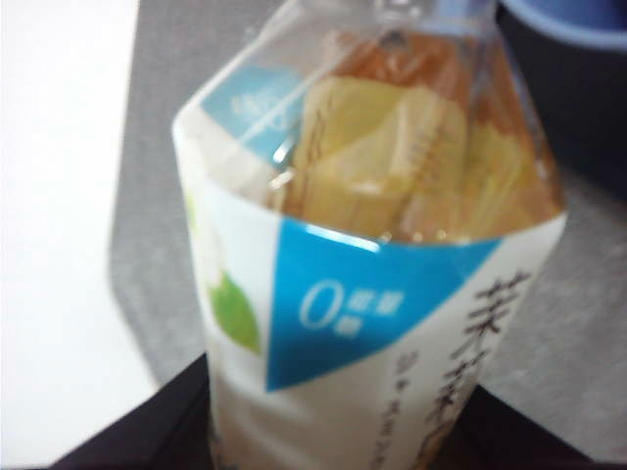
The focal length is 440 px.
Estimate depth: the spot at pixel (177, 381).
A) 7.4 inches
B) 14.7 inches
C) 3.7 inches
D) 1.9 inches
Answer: C
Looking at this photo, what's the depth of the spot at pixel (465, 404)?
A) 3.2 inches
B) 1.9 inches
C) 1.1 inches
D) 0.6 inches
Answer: A
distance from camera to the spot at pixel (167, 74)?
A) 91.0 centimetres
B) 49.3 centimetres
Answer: B
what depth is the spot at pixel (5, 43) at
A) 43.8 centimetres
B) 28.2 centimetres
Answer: A
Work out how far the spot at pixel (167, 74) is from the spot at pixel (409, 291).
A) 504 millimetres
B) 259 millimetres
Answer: A
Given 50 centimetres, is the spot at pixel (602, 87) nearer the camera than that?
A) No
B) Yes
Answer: B
